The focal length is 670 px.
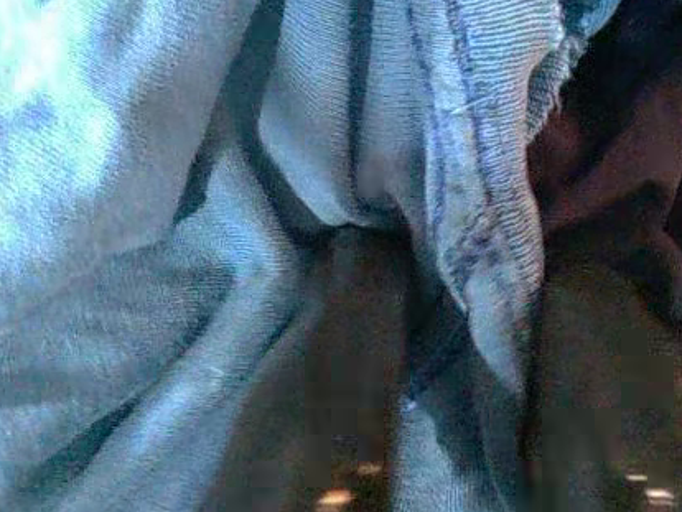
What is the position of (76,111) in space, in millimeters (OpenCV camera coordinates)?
(-28, -15, 72)

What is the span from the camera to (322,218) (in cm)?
9.2

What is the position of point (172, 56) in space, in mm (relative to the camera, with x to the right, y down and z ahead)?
(-18, -21, 71)

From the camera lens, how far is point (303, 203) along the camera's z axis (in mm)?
92

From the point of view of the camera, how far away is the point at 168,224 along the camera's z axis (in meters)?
0.091

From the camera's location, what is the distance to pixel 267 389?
6.8 centimetres

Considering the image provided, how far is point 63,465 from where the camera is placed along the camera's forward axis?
102 mm

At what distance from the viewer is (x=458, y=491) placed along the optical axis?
8.9 centimetres

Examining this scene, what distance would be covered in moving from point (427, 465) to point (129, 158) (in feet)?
0.179

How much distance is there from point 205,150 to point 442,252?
3.4 centimetres

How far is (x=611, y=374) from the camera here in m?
0.065

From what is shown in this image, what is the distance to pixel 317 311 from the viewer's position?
2.95 inches

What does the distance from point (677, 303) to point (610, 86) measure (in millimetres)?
32

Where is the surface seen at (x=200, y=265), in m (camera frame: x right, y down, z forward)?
(-0.019, 0.001, 0.095)

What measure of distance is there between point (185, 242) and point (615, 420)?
0.198 feet

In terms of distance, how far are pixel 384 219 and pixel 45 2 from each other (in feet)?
0.153

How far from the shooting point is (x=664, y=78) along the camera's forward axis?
8.7 cm

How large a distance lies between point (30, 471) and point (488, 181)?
0.246 feet

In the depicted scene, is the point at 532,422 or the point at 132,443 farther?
the point at 132,443

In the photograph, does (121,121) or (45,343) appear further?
(45,343)
